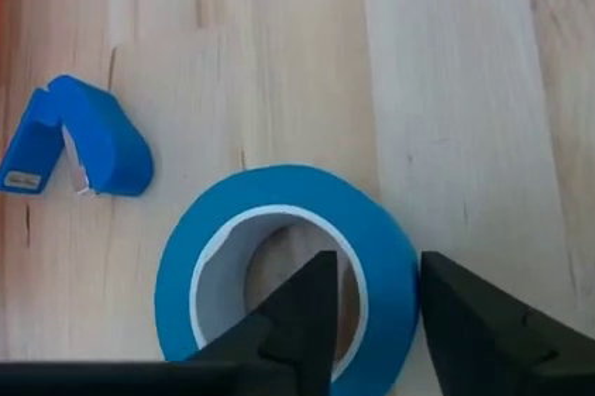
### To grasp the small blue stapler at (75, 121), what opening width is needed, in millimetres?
Looks like 38 millimetres.

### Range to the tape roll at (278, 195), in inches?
That's 4.1 inches.

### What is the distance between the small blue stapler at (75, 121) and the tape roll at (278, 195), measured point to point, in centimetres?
About 7.2 centimetres.

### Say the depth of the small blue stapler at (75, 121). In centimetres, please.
Looks like 13.1 centimetres.

